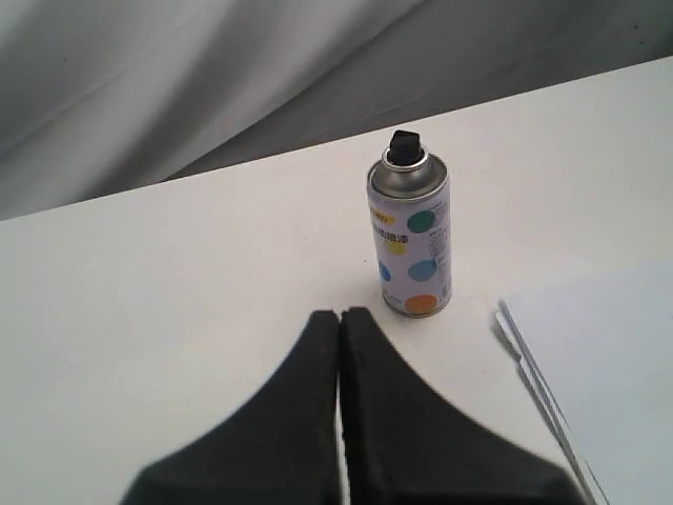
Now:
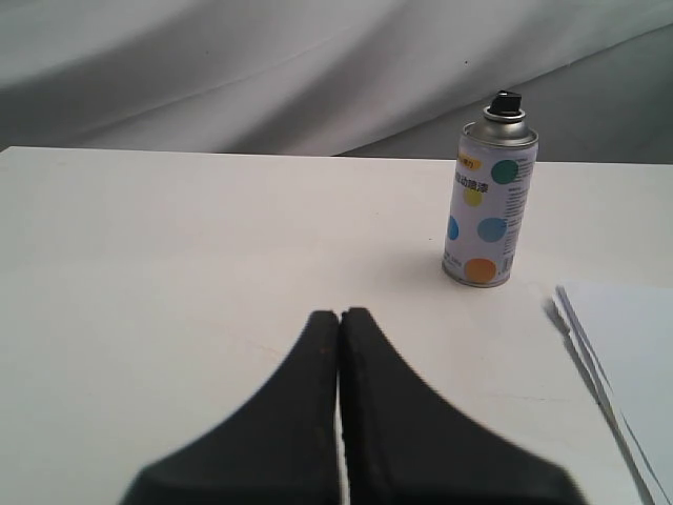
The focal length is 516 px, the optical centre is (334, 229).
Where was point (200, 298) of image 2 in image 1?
[144, 422]
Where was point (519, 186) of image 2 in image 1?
[440, 227]
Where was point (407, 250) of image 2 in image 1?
[344, 286]
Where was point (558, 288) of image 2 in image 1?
[501, 303]
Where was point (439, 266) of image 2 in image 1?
[380, 299]
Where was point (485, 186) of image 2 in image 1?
[405, 237]
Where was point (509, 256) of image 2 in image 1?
[446, 282]
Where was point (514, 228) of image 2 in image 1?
[445, 260]
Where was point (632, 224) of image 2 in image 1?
[558, 181]
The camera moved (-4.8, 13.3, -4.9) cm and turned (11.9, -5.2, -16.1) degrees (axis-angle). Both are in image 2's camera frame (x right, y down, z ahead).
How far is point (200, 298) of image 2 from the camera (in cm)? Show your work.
In image 1: (144, 422)
Lens distortion: small
With the camera's turn undone = (144, 422) rotated by (-11.9, 5.2, 16.1) degrees = (117, 485)
Parallax in y = 485 − 298 = 187 px
Pixels from centre = 485 − 229 = 256 px
Depth = (focal length × move down − pixels from centre × move ahead) / parallax = (516 × 13.3 − 256 × (-4.9)) / 187 = (6862.8 − (-1254.4)) / 187 = 8117.2 / 187 = 43.4 cm
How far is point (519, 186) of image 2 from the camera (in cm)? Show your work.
In image 1: (440, 227)
Lens distortion: small
With the camera's turn undone = (440, 227) rotated by (-11.9, 5.2, 16.1) degrees = (474, 374)
Parallax in y = 374 − 186 = 188 px
Pixels from centre = 374 − 229 = 145 px
Depth = (focal length × move down − pixels from centre × move ahead) / parallax = (516 × 13.3 − 145 × (-4.9)) / 188 = (6862.8 − (-710.5)) / 188 = 7573.3 / 188 = 40.3 cm
